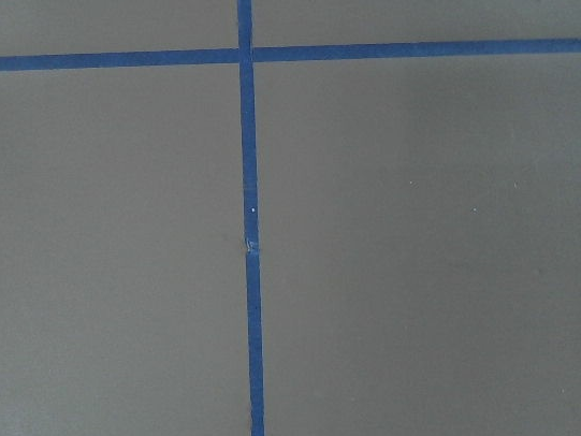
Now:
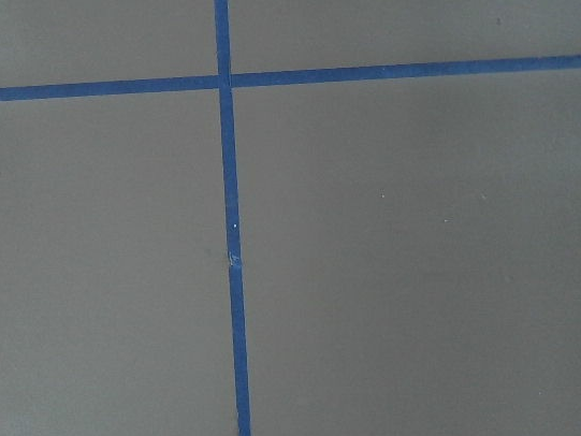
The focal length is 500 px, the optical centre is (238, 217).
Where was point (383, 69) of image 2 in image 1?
[415, 46]
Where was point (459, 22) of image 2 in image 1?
out of view
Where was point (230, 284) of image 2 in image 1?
[246, 271]
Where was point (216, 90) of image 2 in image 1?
[236, 65]
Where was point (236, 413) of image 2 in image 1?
[249, 405]
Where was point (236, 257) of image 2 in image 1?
[254, 243]
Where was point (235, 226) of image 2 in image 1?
[253, 210]
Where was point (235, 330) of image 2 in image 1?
[250, 319]
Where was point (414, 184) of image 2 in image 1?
[442, 170]
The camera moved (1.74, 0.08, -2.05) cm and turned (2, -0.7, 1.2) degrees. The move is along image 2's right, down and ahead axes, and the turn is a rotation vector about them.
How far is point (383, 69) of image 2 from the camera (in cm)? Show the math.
Same point in image 1: (415, 46)
Lens distortion: small
Corrected for the turn = (415, 46) rotated by (-2, 0.7, -1.2) degrees = (416, 61)
Parallax in x = 416 - 383 = 33 px
Pixels from centre = 416 - 238 = 178 px
Depth = (focal length * move right - pixels from centre * move ahead) / parallax = (500 * 1.74 - 178 * (-2.05)) / 33 = (870 - (-364.9)) / 33 = 1234.9 / 33 = 37.4 cm
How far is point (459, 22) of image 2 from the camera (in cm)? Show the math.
Same point in image 1: out of view, so can't triangulate
Estimated depth: about 37.2 cm
